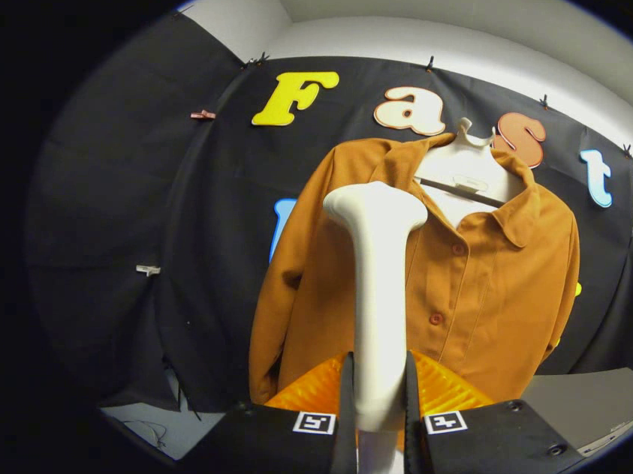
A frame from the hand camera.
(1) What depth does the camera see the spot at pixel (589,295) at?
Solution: 426 mm.
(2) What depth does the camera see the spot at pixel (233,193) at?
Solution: 802 mm.
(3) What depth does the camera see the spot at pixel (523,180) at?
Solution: 232 mm.
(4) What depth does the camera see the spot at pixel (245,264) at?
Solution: 776 mm.
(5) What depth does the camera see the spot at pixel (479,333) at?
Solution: 221 mm.
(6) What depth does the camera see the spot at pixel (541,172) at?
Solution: 531 mm.
